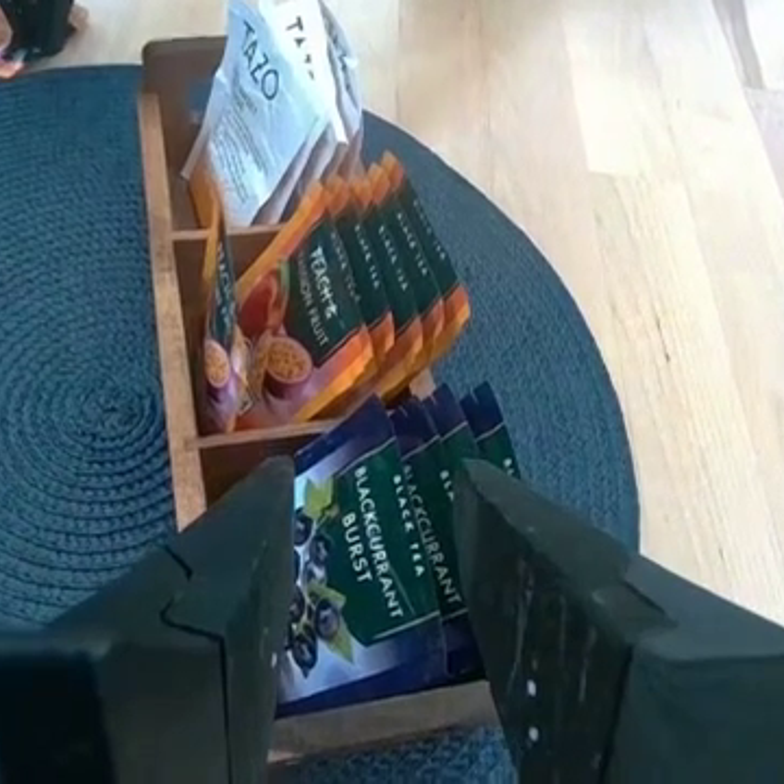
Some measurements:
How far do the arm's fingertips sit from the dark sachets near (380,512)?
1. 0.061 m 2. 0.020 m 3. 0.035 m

1

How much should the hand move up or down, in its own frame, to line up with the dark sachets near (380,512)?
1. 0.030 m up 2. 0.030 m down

2

